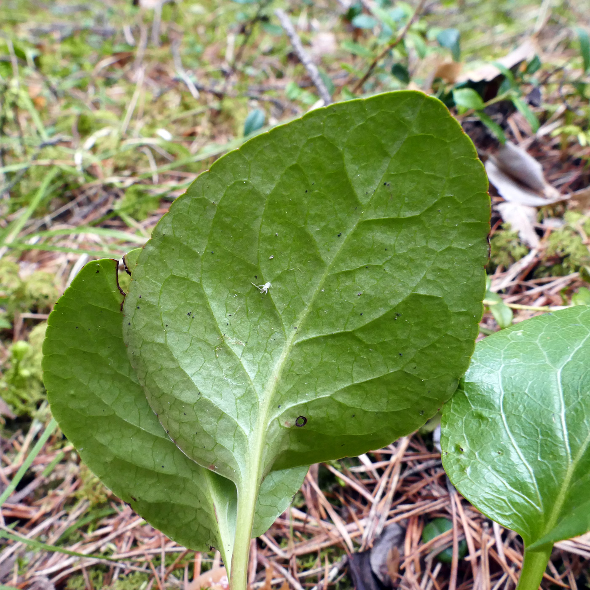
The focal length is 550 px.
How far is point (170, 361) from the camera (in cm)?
10.4
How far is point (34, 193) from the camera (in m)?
0.196
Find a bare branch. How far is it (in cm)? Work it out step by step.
Position in the image: (304, 57)
Edge pixels: (278, 8), (330, 103)
Size in the image = sqrt((330 - 278)**2 + (103 - 8)**2) = 108 px
Physical size ~ 3.9 cm
Distance from the camera = focal length * physical size / size in the image = 550 * 3.9 / 108 = 19.9 cm
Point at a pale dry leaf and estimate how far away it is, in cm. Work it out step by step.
Position in the image: (514, 188)
Edge pixels: (485, 171), (550, 204)
Size in the image = sqrt((550 - 485)**2 + (204 - 171)**2) = 73 px
Physical size ~ 2.2 cm
Distance from the camera = focal length * physical size / size in the image = 550 * 2.2 / 73 = 16.6 cm
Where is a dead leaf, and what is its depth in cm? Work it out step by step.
Position in the image: (504, 61)
Edge pixels: (458, 81), (536, 46)
Size in the image = sqrt((536 - 458)**2 + (81 - 46)**2) = 85 px
Physical size ~ 2.7 cm
Distance from the camera = focal length * physical size / size in the image = 550 * 2.7 / 85 = 17.5 cm
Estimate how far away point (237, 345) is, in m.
0.104
